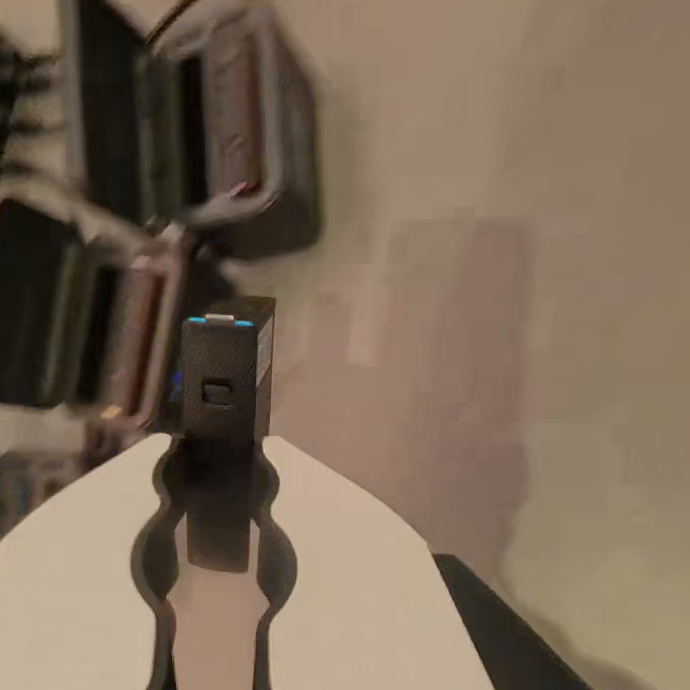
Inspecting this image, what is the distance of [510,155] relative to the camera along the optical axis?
0.267 m

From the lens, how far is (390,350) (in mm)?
264

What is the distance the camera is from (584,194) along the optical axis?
0.257 m

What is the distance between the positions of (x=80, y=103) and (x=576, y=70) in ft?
0.557

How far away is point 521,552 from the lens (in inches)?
9.28

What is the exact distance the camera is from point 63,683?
6.1 centimetres

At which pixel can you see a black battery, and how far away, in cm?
[222,382], 12.0 cm

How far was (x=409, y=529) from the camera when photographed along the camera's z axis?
9.9 cm

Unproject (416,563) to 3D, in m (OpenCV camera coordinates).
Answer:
(0.010, 0.033, 0.091)

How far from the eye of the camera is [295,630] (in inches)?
2.95

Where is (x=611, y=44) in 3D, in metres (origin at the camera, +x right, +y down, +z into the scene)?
(0.084, -0.093, 0.265)

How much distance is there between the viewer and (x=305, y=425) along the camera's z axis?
267 millimetres
